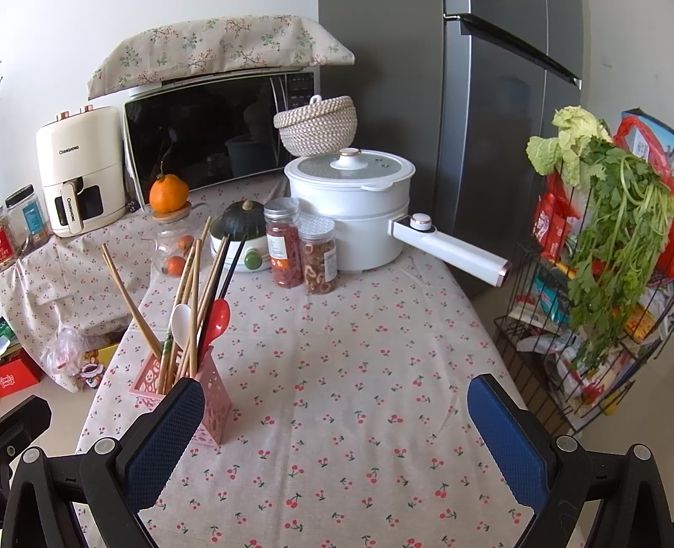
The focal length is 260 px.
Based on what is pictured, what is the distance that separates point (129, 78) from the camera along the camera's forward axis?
39.3 centimetres

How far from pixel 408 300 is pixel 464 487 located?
1.047 feet

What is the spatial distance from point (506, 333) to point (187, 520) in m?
0.632

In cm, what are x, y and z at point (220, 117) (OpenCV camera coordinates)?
(-26.5, -37.1, 58.9)

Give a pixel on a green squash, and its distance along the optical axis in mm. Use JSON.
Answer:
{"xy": [242, 232], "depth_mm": 557}

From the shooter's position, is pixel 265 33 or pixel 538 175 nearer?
pixel 265 33

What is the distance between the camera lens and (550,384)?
45.8 centimetres

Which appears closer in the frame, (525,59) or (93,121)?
(93,121)

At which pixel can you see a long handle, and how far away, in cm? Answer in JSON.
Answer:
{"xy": [460, 252], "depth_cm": 44.5}

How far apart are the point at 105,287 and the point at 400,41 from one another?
37.80 inches

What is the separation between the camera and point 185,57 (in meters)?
0.451

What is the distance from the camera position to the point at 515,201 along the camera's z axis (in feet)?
2.785

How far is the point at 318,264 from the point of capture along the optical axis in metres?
0.501

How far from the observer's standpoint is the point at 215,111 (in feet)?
1.884

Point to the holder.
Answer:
(210, 404)

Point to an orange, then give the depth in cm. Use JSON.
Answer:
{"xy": [168, 194], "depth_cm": 50.0}

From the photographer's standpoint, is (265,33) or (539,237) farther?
(265,33)

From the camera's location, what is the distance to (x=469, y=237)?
771 millimetres

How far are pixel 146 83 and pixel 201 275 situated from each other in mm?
416

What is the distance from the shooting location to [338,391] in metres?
0.376

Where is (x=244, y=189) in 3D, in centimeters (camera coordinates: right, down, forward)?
(-24.3, -24.1, 75.2)
